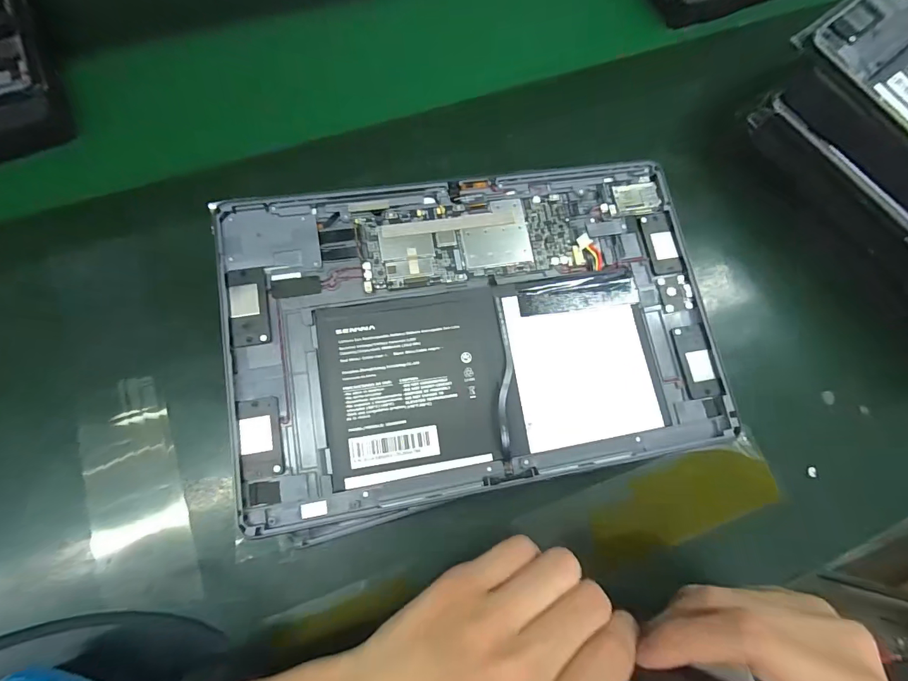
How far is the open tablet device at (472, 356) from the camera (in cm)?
22.2
